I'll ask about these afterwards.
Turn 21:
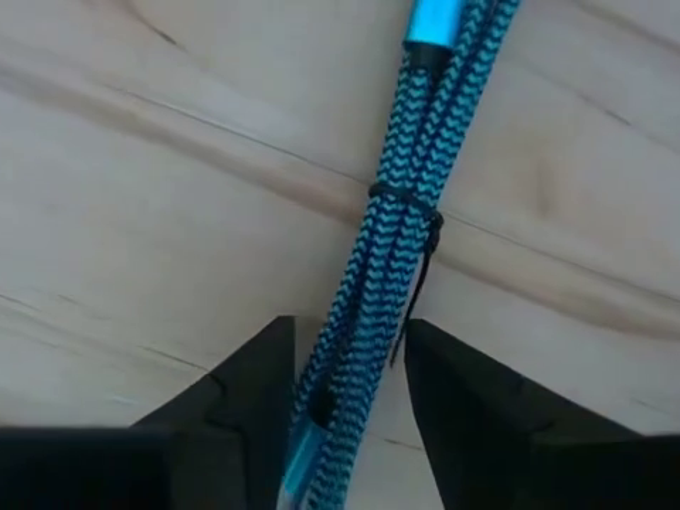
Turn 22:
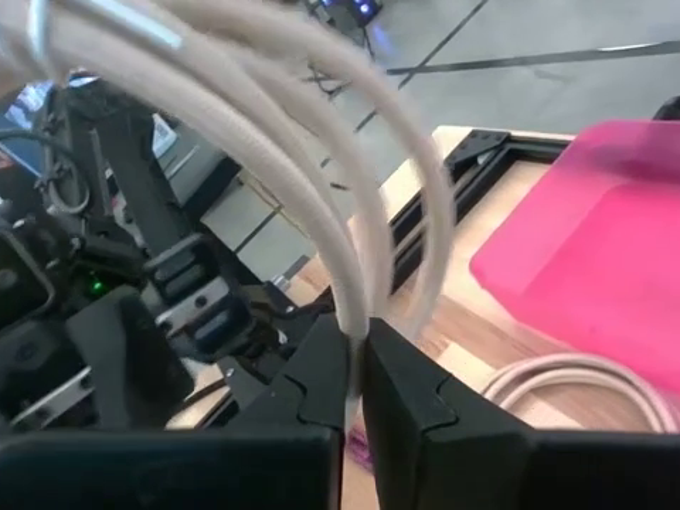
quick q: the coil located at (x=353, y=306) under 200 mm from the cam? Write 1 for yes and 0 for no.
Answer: 1
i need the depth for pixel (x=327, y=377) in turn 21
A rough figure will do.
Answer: 99 mm
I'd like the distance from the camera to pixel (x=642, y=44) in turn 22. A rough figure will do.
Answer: 2090 mm
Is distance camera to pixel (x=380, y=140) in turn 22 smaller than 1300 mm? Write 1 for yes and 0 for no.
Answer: 0
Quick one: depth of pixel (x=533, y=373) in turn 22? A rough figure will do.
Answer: 371 mm
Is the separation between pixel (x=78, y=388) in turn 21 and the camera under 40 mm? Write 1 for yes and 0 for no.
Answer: 0
